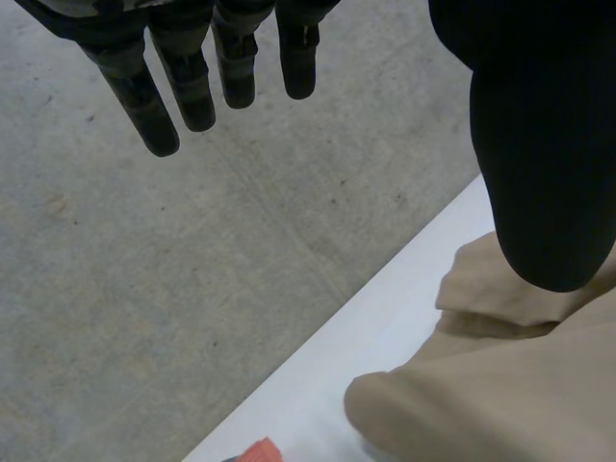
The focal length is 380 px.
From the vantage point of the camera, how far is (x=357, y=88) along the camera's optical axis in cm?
71.3

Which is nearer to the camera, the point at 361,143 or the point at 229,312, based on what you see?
the point at 229,312

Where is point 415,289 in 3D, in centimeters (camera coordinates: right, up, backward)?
(14.8, -7.7, -52.6)

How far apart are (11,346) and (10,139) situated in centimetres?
29.3

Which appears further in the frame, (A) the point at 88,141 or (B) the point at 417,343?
(A) the point at 88,141

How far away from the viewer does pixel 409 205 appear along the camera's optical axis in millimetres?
727

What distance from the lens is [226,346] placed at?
1.983ft

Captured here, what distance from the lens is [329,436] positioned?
36.9cm

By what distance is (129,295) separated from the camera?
0.567 meters

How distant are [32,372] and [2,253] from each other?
171mm

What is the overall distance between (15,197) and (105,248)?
0.138 metres

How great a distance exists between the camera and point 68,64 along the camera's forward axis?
0.567 m

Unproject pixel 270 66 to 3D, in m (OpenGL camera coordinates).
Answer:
(-0.067, 0.295, -0.664)

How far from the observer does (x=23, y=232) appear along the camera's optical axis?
53.2 centimetres

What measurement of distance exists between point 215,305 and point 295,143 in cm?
30.8

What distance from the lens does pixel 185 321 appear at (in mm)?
589

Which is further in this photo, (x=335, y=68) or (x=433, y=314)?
(x=335, y=68)
